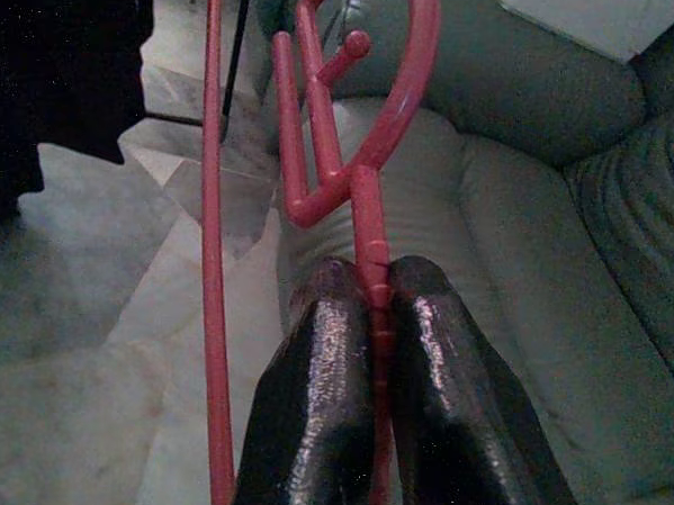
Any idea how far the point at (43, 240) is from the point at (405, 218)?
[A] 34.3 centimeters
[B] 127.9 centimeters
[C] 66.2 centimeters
C

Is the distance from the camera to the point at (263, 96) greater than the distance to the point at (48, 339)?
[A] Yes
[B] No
A

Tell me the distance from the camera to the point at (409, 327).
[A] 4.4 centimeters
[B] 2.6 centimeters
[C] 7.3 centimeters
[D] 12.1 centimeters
C

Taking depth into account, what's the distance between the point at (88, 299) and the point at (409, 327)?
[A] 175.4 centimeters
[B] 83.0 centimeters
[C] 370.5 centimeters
B

